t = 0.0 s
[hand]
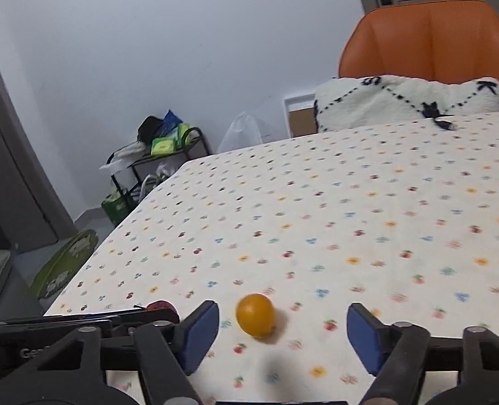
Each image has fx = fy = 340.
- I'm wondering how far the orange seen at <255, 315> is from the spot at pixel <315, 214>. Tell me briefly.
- Approximately 12.8 centimetres.
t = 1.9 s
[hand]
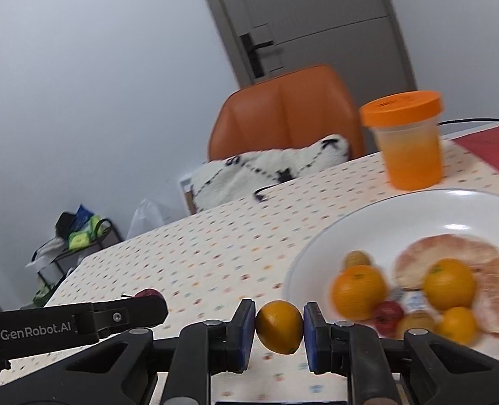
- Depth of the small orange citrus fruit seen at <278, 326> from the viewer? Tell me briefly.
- Depth: 12.2 centimetres.
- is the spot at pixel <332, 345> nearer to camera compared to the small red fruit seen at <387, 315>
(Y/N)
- Y
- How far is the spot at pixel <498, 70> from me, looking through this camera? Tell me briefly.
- Roughly 83.9 centimetres from the viewpoint.
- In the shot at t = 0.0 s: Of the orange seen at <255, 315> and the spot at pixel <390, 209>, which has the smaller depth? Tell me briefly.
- The orange seen at <255, 315> is nearer.
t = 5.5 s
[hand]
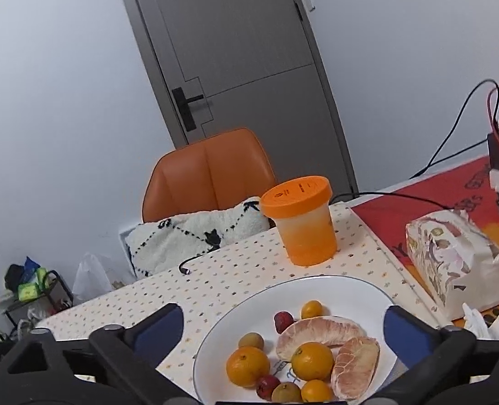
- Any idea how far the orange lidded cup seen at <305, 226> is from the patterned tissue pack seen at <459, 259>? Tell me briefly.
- Approximately 22.1 centimetres.
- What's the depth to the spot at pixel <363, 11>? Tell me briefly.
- 110.0 centimetres.
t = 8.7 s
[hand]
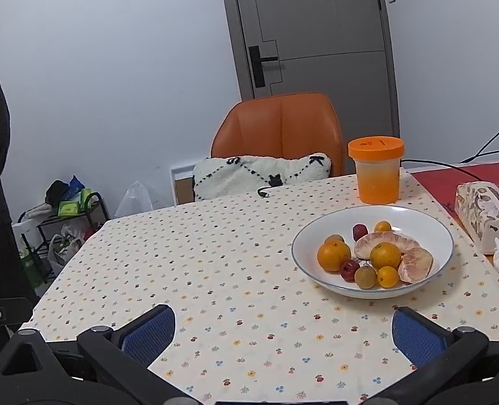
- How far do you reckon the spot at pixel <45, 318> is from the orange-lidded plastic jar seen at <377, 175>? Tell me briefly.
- Roughly 60.6 centimetres.
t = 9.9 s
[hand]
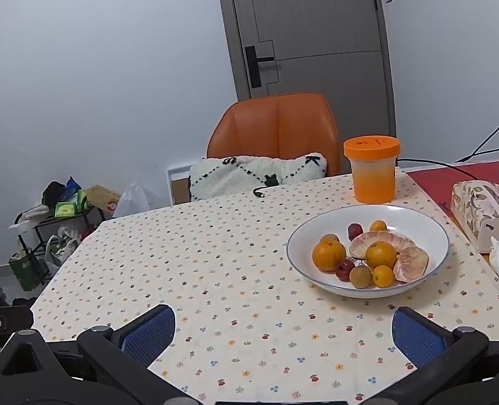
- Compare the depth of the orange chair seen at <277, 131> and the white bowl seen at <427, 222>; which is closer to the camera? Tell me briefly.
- Looks like the white bowl.
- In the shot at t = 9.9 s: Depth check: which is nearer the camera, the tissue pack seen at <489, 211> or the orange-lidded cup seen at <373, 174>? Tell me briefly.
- Should be the tissue pack.
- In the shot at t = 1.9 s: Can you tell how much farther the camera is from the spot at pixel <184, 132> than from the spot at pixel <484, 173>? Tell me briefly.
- Roughly 144.5 centimetres farther from the camera.
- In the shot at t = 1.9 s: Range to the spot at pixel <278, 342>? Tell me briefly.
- The depth is 12.1 centimetres.
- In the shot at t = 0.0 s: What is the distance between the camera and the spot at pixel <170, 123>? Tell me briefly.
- About 187.8 centimetres from the camera.
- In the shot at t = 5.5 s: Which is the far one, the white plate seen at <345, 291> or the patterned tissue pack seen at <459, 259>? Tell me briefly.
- The white plate.
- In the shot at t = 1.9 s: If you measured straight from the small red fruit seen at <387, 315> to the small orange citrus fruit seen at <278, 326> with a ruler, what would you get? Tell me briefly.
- About 11.3 centimetres, straight-line.
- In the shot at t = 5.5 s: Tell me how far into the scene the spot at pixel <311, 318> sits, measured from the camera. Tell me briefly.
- About 33.7 centimetres.
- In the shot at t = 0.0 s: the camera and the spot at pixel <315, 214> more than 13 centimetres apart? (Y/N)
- Y
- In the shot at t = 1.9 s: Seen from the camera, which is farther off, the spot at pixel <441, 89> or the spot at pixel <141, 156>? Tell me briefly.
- The spot at pixel <141, 156> is the farther one.
